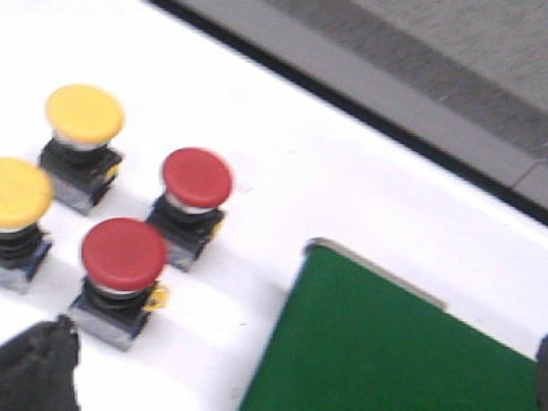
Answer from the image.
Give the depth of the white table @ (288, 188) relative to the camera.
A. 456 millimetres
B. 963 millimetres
A

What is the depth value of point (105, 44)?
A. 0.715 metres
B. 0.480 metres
B

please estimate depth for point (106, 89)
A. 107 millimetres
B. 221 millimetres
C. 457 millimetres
C

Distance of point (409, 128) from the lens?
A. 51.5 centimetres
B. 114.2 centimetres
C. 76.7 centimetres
A

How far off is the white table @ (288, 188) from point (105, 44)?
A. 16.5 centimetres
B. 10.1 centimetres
A

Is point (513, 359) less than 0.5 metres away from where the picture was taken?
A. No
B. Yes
B

